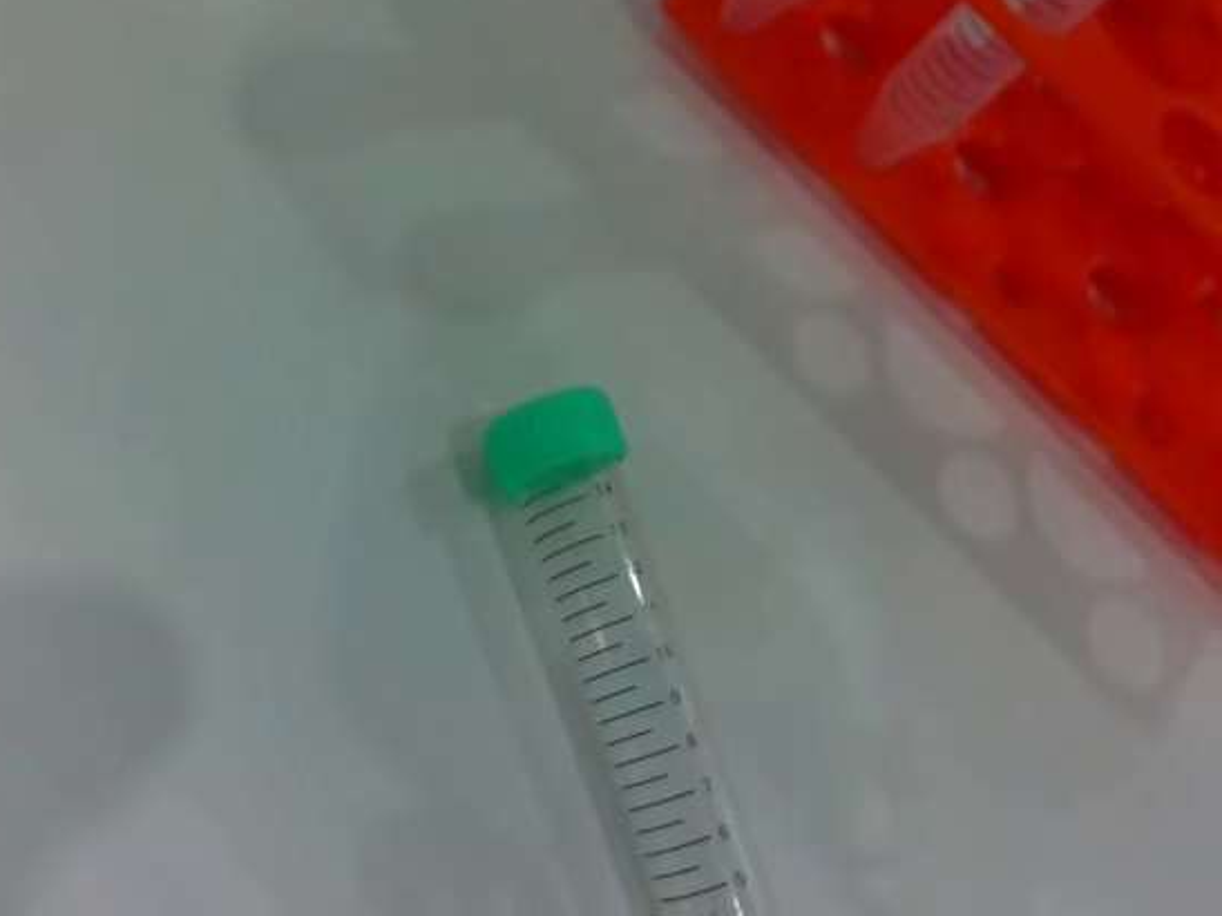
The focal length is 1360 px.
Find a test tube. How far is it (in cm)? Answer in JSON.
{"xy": [564, 519], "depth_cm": 19.6}
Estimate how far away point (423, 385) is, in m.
0.205
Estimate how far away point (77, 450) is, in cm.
18.1
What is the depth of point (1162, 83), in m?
0.219
